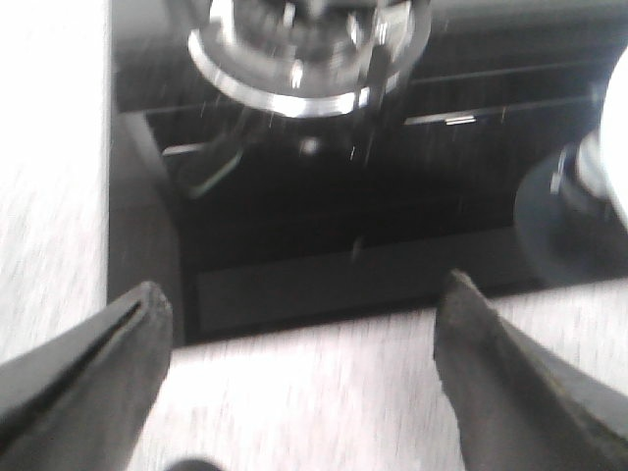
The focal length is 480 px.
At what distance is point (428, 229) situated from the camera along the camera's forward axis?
0.977 feet

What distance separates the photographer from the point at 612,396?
70 millimetres

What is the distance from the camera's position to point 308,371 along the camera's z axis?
0.845 ft

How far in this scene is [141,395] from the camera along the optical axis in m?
0.10

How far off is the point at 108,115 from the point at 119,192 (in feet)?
0.21

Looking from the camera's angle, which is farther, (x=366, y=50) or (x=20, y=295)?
(x=366, y=50)

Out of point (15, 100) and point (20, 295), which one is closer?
point (20, 295)

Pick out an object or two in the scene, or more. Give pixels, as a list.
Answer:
- burner ring (305,50)

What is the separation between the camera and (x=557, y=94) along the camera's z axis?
352 mm

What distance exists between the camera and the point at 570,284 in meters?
0.28

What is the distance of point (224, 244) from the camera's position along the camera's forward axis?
11.36 inches

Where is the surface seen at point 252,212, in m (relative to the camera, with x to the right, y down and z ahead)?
(-0.039, -0.001, 0.299)

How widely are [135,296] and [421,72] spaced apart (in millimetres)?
311

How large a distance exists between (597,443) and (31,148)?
348 millimetres

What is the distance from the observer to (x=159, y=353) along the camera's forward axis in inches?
4.09

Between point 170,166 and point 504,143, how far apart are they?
0.739 ft

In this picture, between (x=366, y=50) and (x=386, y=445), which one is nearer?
(x=386, y=445)

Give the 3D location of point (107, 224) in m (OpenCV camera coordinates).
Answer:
(-0.126, 0.006, 0.295)
